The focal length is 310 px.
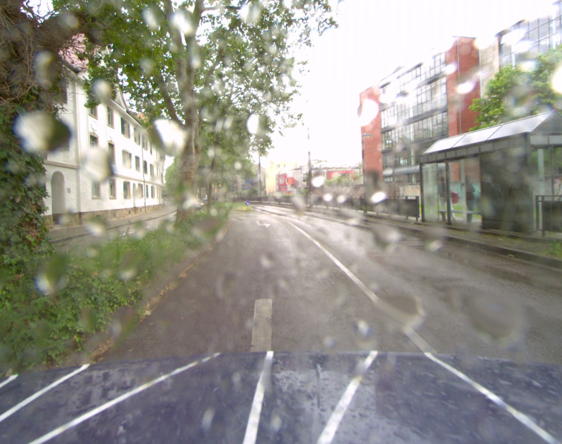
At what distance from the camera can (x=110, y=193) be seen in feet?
78.8

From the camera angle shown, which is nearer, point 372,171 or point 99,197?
point 99,197

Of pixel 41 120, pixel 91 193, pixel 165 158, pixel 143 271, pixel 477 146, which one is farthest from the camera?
pixel 165 158

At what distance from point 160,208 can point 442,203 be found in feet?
134

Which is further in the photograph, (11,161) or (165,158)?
(165,158)

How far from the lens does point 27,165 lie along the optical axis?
3.35m

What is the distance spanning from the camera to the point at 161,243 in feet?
24.7

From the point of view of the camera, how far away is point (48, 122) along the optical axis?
11.6 feet

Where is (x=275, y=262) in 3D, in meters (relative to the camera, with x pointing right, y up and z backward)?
(-0.17, -0.97, -7.58)

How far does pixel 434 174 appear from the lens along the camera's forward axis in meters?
11.1

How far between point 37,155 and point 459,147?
1118 cm

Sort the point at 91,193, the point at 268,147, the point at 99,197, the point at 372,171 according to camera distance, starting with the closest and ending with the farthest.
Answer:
the point at 268,147, the point at 91,193, the point at 99,197, the point at 372,171

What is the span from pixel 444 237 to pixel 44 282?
1004 cm

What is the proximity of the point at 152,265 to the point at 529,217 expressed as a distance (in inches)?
348

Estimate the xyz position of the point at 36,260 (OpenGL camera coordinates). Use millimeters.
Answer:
(-2716, -426, -3346)

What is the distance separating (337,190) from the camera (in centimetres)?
4650

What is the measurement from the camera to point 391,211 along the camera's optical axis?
14360 millimetres

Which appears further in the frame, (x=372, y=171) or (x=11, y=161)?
(x=372, y=171)

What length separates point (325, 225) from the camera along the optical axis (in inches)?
610

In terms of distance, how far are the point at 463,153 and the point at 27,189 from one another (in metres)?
10.8

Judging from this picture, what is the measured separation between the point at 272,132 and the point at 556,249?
14434mm

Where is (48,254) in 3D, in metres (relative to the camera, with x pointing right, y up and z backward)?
(-2.70, -0.37, -3.50)

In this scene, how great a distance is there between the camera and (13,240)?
3152 mm
